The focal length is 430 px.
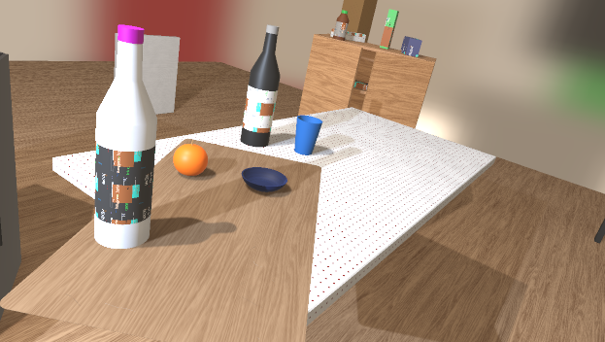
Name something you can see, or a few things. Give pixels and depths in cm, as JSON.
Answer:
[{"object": "bowl", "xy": [263, 179], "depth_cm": 92.0}, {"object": "cup", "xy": [306, 134], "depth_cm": 110.3}, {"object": "bottle", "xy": [125, 151], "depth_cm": 55.7}]

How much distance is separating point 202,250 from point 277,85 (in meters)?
0.552

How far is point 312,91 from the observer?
211.9cm

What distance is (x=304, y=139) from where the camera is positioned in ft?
3.641

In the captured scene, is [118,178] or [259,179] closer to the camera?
[118,178]

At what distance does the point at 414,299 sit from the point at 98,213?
1.708 metres

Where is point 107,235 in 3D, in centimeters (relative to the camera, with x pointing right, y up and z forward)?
(-27.5, -9.1, 60.3)

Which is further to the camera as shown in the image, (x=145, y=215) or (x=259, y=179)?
(x=259, y=179)

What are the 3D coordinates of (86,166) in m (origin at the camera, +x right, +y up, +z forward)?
(-0.416, 0.009, 0.828)

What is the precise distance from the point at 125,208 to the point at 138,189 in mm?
31

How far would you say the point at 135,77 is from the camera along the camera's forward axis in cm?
54.7

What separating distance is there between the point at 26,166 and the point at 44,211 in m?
0.544

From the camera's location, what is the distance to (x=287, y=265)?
0.653 meters

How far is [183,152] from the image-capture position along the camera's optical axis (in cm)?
84.4

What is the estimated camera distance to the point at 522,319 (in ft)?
6.638

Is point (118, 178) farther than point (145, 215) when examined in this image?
No

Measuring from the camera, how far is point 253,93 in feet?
3.502

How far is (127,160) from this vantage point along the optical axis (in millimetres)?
563
